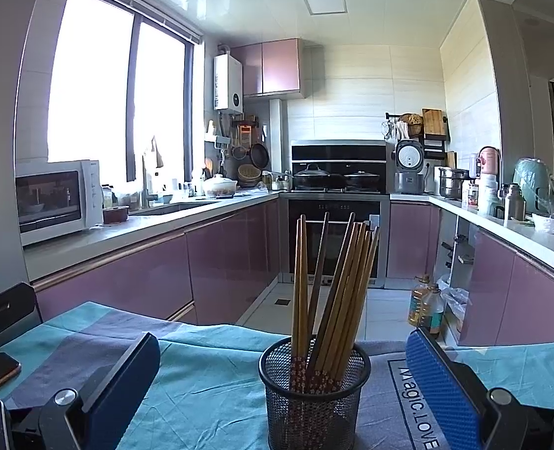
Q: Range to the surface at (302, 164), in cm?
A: 279.8 cm or so.
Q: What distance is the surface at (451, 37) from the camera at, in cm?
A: The depth is 190.9 cm.
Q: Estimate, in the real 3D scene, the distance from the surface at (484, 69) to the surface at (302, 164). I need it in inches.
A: approx 71.2 in
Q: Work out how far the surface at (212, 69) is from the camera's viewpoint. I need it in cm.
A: The camera is 238.9 cm from the surface at (212, 69).
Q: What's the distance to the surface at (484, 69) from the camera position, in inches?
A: I'd estimate 55.5 in.
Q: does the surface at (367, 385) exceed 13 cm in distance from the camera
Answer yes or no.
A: yes
